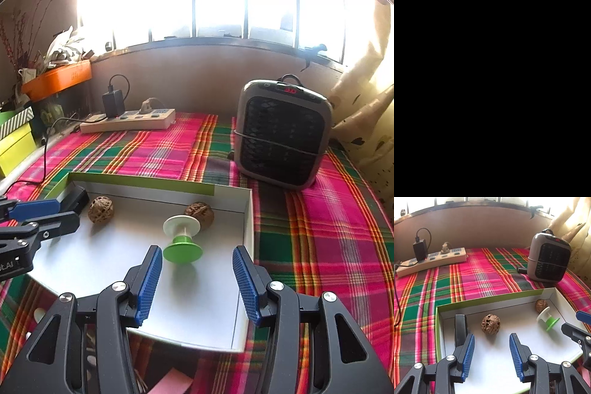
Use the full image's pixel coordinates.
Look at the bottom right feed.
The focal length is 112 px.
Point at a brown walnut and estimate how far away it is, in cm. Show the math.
Position in the image: (490, 323)
Edges: (488, 334), (493, 314)
Size in the image = sqrt((493 - 488)^2 + (334 - 314)^2) = 21 px
Actual size ≈ 3.0 cm
Distance from the camera = focal length * actual size / size in the image = 112 * 3.0 / 21 = 16.0 cm
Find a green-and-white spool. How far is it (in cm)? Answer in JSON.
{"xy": [547, 318], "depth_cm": 17.5}
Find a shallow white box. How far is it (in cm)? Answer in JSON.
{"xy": [560, 301], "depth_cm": 20.5}
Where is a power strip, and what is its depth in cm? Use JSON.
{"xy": [432, 262], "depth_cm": 29.3}
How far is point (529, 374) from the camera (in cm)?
6.5
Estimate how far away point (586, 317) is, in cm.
13.7
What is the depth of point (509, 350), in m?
0.16
